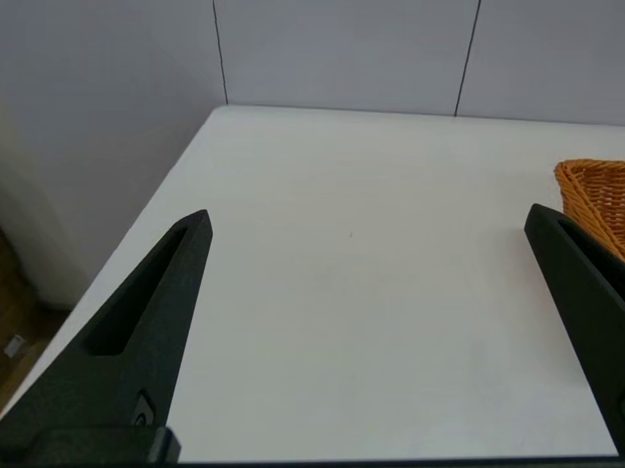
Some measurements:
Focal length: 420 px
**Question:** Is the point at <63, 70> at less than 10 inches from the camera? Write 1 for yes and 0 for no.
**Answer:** 0

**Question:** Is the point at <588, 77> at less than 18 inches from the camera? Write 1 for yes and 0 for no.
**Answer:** 0

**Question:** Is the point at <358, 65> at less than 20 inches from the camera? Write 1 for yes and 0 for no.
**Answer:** 0

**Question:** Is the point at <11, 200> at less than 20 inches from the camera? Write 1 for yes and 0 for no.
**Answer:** 0

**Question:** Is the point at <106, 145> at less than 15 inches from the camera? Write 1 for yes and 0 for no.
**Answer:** 0

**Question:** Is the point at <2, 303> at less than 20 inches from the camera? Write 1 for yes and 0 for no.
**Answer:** 0

